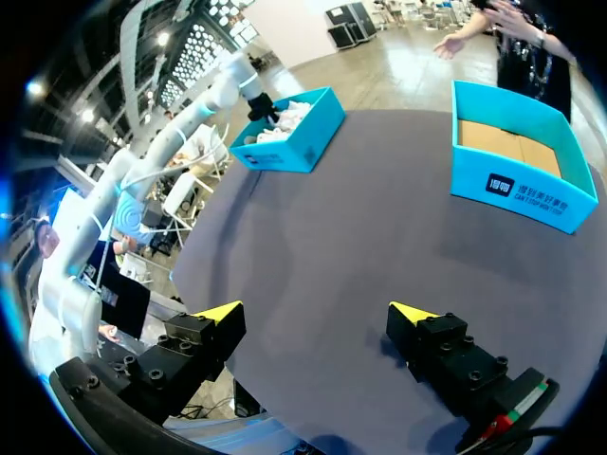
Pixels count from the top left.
[request] What's the distance from my viewpoint to the surface at <234, 356>? A rough figure will do.
[reply] 17 in
[request] Which sits in front relative to the camera, the surface at <226, 301> or the surface at <186, 88>?
[reply] the surface at <226, 301>
[request] i need the depth for the surface at <335, 270>
A rough figure will do.
[reply] 17 in
